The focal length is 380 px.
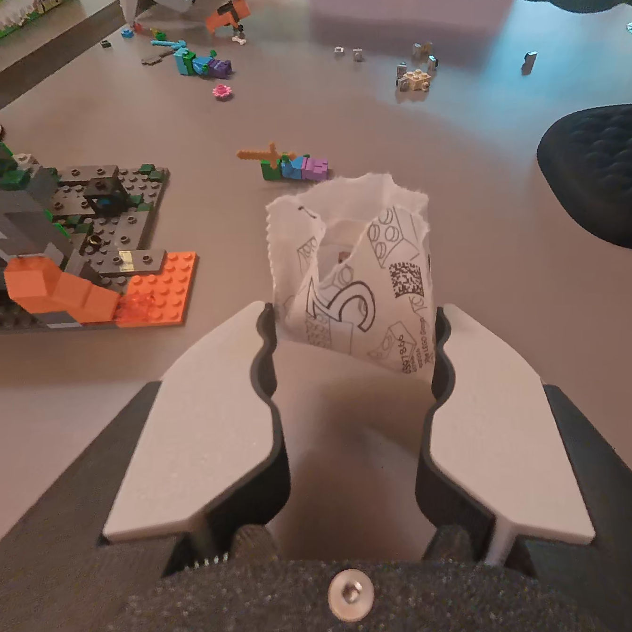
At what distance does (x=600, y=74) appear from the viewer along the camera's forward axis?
312 millimetres

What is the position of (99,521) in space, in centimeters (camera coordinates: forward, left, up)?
(6.3, 3.4, -3.3)

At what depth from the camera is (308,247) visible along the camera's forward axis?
4.57 inches

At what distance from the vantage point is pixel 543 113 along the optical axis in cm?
28.6

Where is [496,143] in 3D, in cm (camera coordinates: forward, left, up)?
(26.9, -13.4, 12.5)

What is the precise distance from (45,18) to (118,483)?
56.8 cm

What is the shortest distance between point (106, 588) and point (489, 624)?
5.1 cm

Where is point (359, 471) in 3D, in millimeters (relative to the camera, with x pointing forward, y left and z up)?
(153, -19, -64)

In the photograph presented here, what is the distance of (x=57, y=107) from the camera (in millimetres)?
342

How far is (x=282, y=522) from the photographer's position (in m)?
0.146

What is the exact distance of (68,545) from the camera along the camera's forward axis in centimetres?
6.0

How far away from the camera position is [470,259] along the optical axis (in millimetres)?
210

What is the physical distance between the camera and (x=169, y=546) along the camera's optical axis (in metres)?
0.059

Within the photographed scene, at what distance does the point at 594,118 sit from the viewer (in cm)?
24.4

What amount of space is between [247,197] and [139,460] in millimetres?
212
